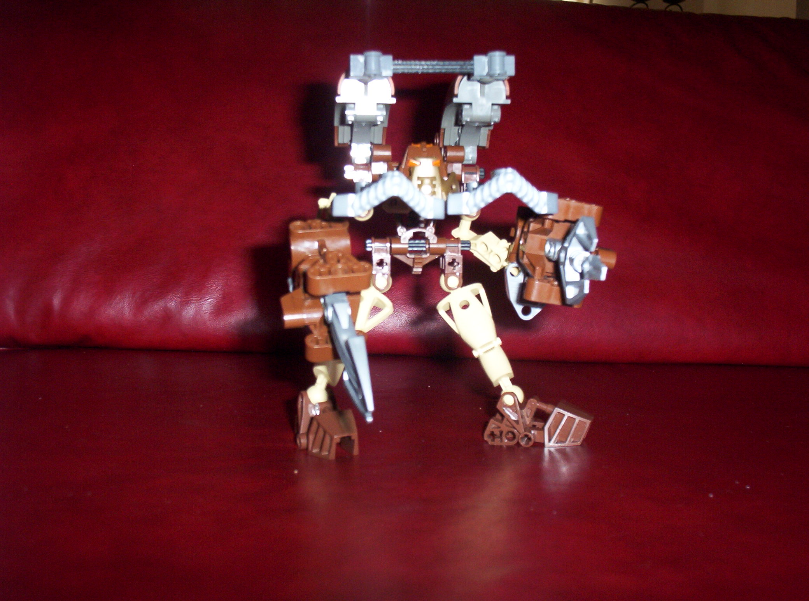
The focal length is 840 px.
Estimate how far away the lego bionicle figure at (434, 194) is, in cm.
34.0
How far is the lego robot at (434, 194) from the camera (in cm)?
34.0
